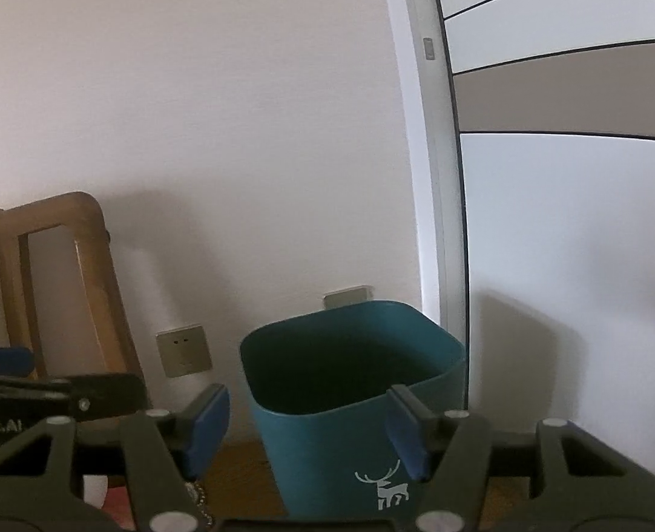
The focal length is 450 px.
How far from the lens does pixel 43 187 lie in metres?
0.610

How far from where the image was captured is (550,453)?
0.231 feet

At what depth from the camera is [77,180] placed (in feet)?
2.043

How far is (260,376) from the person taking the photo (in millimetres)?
562

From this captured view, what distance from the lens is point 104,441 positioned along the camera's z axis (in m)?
0.075

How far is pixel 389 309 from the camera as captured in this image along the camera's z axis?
587mm
